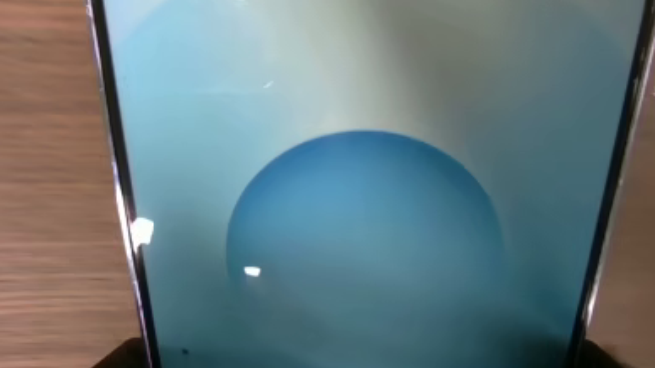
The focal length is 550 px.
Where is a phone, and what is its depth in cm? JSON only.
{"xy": [373, 68], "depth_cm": 7.0}
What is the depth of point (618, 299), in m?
0.16
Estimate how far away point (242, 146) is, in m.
0.07
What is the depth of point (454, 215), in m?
0.08
